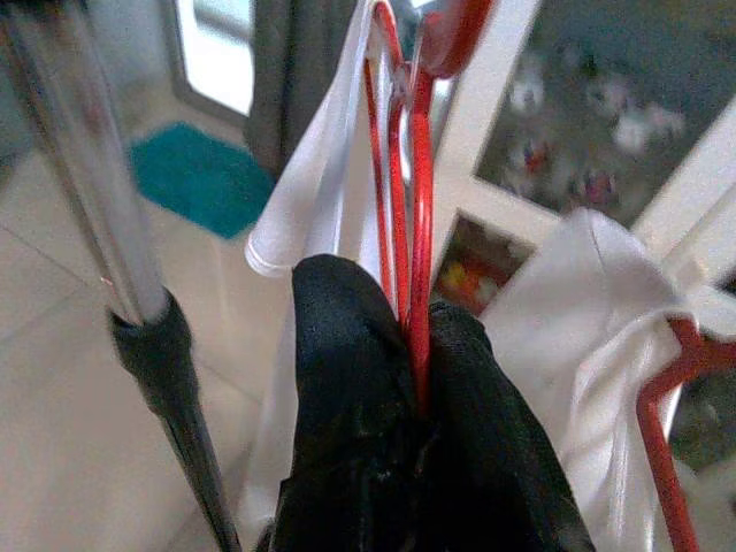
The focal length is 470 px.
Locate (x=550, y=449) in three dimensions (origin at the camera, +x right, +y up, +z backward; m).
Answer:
(0.025, -0.024, -0.062)

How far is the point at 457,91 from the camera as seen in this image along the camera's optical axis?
0.67 meters

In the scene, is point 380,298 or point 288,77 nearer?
point 380,298

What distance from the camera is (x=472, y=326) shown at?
7.8 centimetres

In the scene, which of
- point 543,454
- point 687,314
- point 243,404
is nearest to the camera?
point 543,454

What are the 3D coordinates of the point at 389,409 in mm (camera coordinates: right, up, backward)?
(3, -19, -63)

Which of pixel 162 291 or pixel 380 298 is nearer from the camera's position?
pixel 380 298

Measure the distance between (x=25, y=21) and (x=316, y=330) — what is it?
8.4 centimetres

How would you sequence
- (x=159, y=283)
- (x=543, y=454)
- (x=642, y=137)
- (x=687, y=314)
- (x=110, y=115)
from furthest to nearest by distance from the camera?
(x=642, y=137)
(x=687, y=314)
(x=159, y=283)
(x=110, y=115)
(x=543, y=454)

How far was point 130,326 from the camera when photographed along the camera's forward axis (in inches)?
6.96

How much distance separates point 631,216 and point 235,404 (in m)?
0.81

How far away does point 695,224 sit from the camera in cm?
63.7

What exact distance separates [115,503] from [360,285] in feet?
3.16

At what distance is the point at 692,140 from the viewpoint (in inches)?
23.97

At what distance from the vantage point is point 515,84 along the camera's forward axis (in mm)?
654

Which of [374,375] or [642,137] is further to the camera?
[642,137]

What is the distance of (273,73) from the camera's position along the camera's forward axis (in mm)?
1098

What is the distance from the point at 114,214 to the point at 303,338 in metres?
0.09

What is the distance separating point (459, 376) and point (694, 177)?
692 millimetres

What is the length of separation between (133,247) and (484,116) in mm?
626

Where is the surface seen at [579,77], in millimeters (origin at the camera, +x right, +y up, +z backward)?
(290, 266, -633)

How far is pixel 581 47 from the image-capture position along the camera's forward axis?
59.9 cm

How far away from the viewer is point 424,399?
6.7 cm
